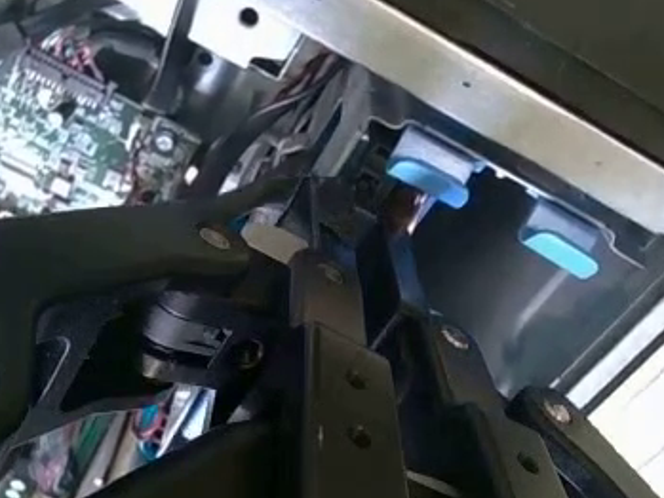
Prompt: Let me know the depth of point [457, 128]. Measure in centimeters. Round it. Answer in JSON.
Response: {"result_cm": 15}

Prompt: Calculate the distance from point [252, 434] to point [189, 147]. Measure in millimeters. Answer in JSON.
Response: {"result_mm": 223}

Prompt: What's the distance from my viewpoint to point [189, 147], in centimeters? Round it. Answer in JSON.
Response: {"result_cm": 29}

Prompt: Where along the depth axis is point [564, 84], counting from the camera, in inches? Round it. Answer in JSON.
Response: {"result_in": 5}

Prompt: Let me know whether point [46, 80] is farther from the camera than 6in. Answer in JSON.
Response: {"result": true}

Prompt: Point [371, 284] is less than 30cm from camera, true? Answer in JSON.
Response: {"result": true}

